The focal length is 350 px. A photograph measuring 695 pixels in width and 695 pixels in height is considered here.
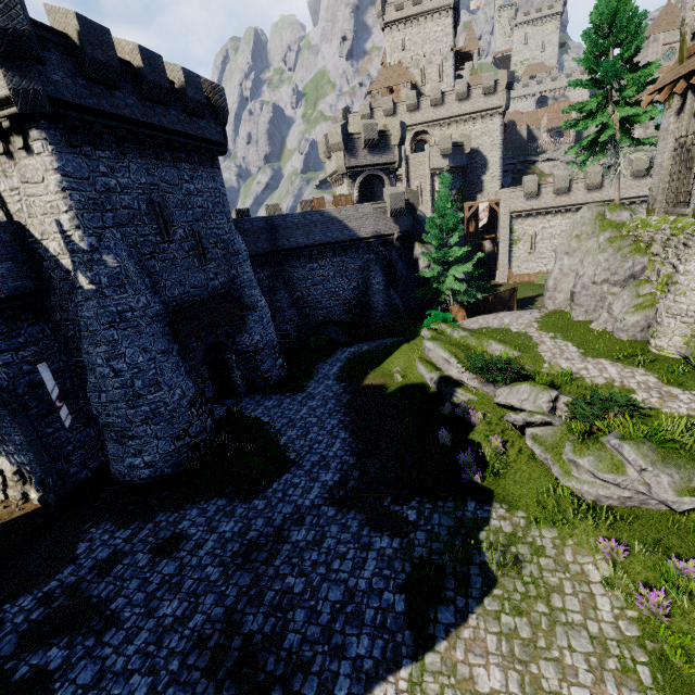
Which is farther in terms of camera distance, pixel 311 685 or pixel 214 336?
pixel 214 336

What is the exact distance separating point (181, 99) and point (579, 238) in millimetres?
24005

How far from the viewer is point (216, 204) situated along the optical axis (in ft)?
64.7

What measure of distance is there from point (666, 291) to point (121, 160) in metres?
23.6

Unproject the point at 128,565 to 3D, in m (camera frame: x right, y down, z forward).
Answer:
(-7.03, 7.00, 11.17)

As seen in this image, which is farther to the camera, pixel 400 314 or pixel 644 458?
pixel 400 314

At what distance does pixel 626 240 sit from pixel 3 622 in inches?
1156

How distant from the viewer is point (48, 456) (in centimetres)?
1410

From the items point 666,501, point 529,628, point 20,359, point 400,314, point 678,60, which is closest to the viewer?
point 529,628

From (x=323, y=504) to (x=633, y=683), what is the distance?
28.3 ft

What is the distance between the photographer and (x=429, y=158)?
4228cm

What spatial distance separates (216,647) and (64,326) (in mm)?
13399

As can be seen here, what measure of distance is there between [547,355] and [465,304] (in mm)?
10754

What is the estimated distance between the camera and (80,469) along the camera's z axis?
15.5 metres

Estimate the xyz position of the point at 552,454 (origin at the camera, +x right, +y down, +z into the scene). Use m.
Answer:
(6.65, 3.48, 11.30)

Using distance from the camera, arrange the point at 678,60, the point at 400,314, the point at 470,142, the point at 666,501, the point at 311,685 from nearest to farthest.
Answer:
the point at 311,685, the point at 666,501, the point at 678,60, the point at 400,314, the point at 470,142

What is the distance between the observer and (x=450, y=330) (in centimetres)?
1945

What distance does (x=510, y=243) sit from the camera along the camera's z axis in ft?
138

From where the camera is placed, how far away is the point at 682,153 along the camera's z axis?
15.0 metres

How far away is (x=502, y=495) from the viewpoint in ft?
38.4

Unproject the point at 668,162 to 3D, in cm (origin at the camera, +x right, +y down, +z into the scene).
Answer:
(1514, -873, 1639)

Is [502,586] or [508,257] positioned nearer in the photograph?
[502,586]

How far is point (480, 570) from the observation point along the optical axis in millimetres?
9148
